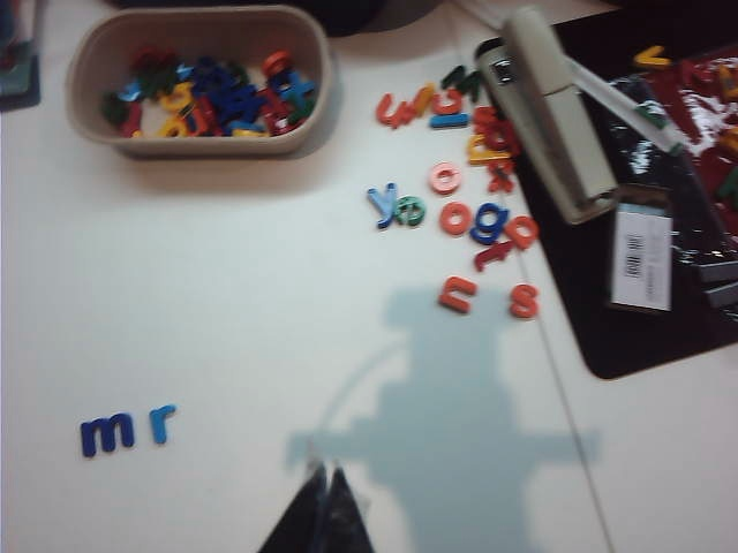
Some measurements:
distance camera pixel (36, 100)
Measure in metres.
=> 0.434 m.
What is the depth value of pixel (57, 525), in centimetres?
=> 34.8 cm.
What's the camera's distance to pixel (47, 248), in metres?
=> 0.400 m.
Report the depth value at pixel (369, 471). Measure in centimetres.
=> 35.0 cm.
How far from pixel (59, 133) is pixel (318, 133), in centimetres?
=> 21.0 cm.
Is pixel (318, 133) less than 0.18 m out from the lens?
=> Nope.
